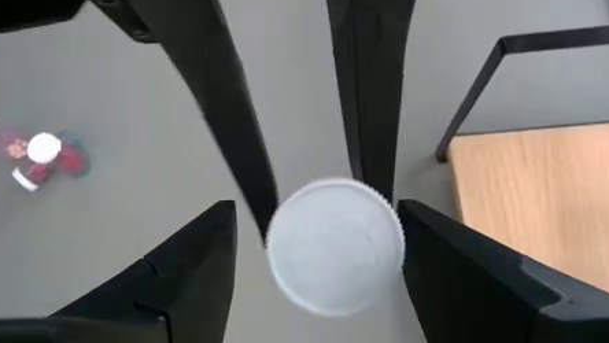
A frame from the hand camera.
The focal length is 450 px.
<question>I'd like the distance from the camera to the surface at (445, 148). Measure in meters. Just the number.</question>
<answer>0.370</answer>
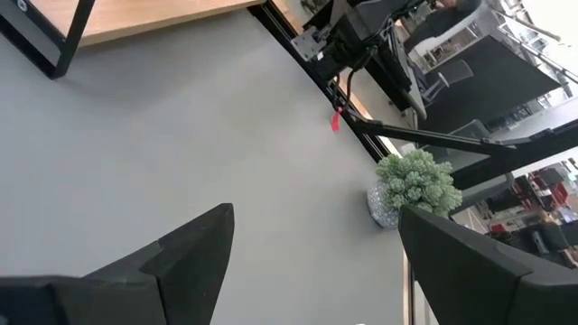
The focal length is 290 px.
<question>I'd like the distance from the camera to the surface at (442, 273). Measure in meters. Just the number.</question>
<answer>0.081</answer>
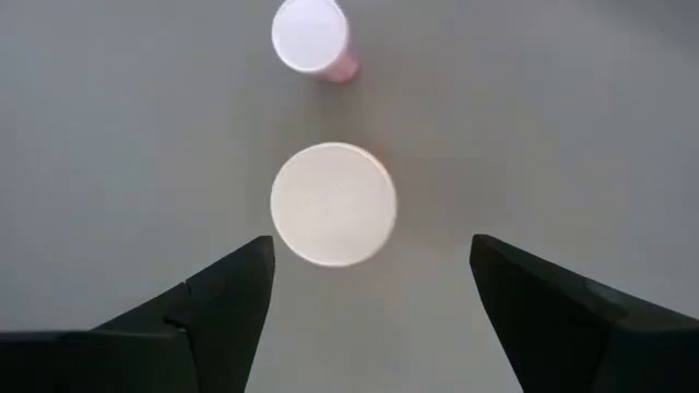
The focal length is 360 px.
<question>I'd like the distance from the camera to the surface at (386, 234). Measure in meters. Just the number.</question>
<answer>0.122</answer>
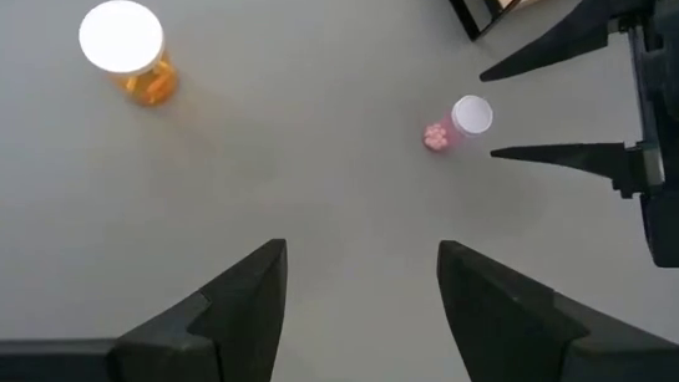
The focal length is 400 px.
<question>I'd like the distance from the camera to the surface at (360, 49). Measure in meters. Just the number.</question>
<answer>0.322</answer>
